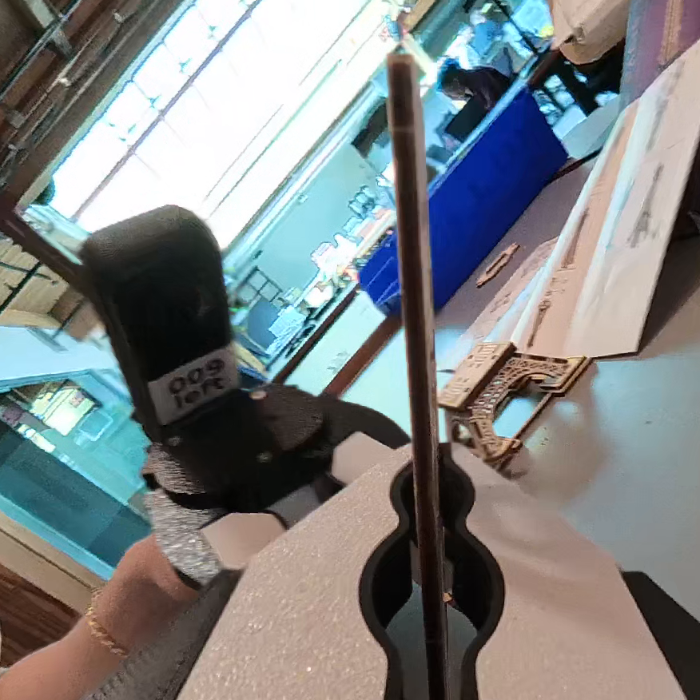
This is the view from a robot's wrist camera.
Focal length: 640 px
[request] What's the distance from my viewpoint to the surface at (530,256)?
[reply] 63.9cm
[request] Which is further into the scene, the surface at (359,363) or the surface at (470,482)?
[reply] the surface at (359,363)
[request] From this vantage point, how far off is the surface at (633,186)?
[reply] 36.4cm
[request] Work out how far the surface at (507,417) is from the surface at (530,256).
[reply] 30.0cm
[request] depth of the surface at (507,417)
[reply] 37.9cm
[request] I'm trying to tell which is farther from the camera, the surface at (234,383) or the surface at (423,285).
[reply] the surface at (234,383)
